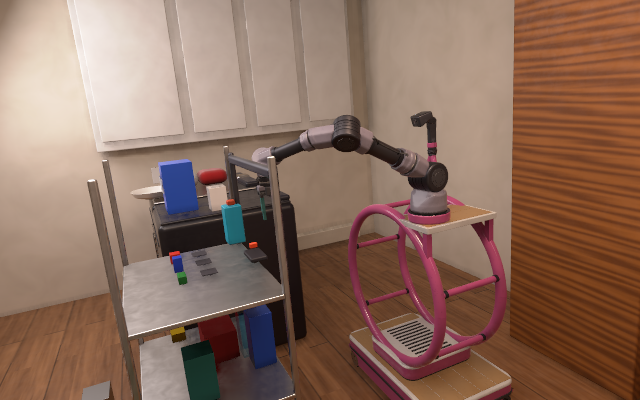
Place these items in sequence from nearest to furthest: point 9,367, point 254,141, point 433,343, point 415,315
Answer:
point 433,343 → point 415,315 → point 9,367 → point 254,141

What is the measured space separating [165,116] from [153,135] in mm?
199

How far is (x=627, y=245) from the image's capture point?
1898 mm

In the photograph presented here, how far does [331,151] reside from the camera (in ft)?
15.100

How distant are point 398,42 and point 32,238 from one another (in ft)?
12.208

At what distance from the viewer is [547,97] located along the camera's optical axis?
213.6cm

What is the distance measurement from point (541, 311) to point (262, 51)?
3149 millimetres

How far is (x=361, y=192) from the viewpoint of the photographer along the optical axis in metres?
4.846

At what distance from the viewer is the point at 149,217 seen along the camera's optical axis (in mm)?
3937

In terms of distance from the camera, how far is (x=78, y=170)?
3.634 meters

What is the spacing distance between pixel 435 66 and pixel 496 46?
0.664m

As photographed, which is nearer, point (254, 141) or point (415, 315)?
point (415, 315)

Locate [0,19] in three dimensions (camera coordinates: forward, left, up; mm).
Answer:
(3250, 2486, 1404)

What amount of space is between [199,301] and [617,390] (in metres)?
2.068

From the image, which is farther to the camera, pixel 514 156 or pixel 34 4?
pixel 34 4

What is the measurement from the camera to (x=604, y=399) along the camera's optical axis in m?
2.050

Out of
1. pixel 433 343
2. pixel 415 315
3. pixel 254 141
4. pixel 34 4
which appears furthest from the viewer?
pixel 254 141

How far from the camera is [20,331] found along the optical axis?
328.6 centimetres

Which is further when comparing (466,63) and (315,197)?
(315,197)

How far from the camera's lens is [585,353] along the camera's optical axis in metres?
2.180

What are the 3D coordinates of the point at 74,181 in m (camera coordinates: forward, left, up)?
(3.635, 2.137, 0.161)

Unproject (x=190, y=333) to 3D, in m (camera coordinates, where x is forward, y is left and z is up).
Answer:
(1.951, 0.605, -0.624)

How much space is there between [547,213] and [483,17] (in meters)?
1.604
